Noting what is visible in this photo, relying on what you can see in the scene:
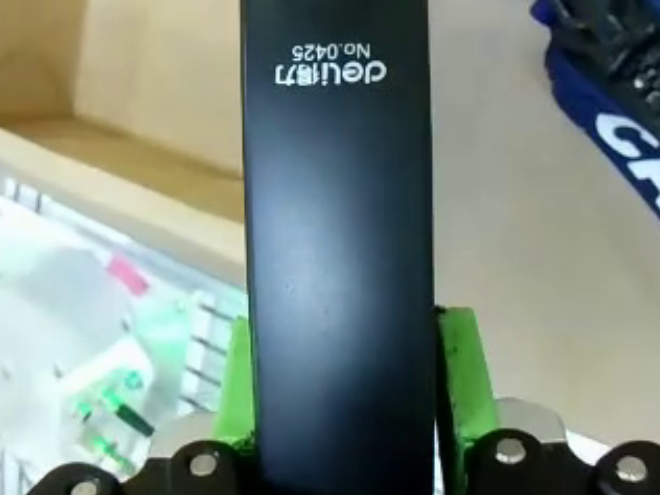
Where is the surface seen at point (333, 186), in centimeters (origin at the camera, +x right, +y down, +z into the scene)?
(0.0, -0.8, 10.6)

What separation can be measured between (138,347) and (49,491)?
51.6 centimetres

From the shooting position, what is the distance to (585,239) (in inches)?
12.20

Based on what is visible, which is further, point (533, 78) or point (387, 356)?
point (533, 78)

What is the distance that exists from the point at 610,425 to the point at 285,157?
27.3 cm

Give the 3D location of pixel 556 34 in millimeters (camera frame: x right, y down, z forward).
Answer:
(74, -68, 232)

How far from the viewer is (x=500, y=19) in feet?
0.99

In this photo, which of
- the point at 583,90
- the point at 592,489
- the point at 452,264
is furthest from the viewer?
the point at 452,264

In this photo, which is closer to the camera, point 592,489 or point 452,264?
point 592,489

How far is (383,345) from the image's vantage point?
0.359ft

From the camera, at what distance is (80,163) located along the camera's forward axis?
0.31 m

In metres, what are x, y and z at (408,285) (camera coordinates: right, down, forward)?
(0.011, 0.005, 0.108)

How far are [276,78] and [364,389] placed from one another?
1.83 inches

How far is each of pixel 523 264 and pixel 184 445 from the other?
0.24 metres

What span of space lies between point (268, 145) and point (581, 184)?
0.23 meters

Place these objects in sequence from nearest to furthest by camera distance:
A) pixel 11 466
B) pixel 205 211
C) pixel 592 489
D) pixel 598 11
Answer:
pixel 592 489
pixel 598 11
pixel 205 211
pixel 11 466

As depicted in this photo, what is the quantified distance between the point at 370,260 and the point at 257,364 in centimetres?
2.3

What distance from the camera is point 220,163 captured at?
0.38 m

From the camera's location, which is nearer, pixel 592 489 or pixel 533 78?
pixel 592 489

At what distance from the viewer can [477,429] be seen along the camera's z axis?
0.11 metres

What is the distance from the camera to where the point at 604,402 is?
0.32 m

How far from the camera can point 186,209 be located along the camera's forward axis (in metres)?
0.29

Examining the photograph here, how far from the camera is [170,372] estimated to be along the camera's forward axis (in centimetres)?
60.4
